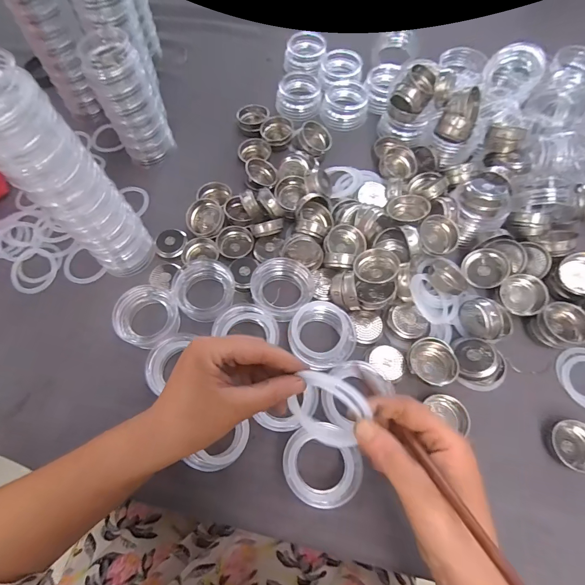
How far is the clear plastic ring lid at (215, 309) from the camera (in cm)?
39.7
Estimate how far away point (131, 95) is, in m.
0.422
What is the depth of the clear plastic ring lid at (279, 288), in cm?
38.9
